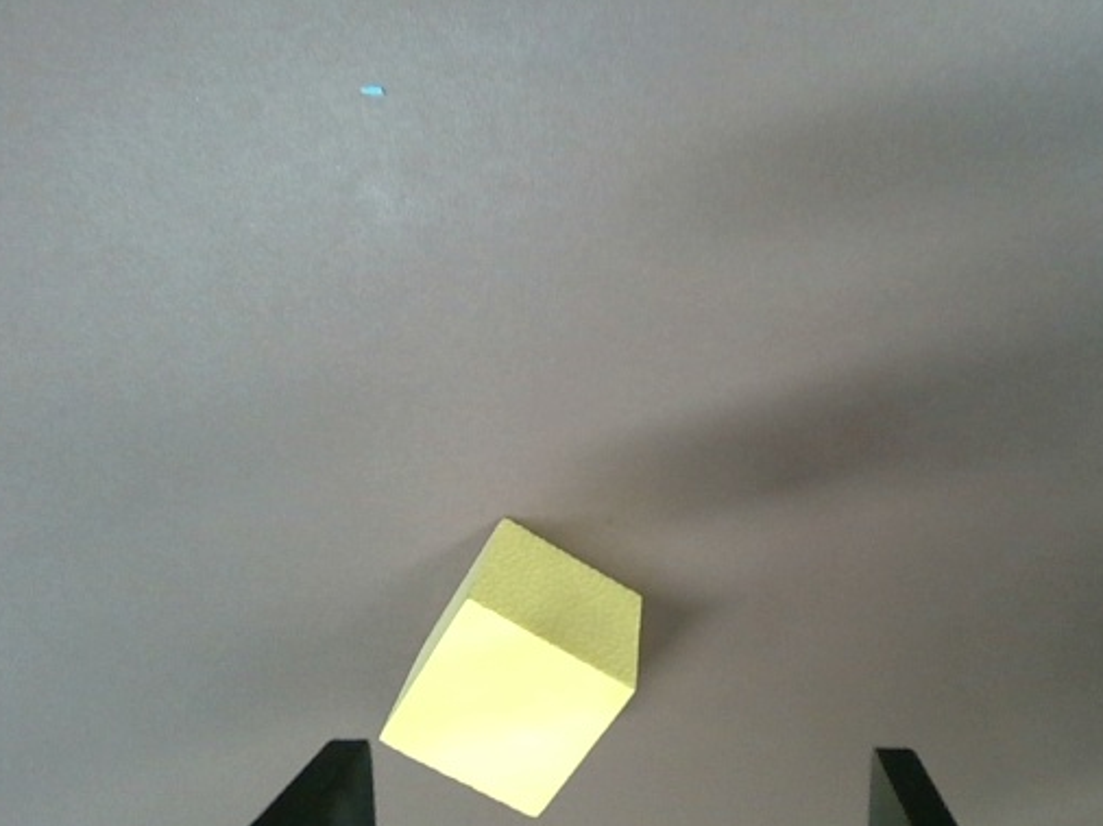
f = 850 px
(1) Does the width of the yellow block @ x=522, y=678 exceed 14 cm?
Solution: Nope.
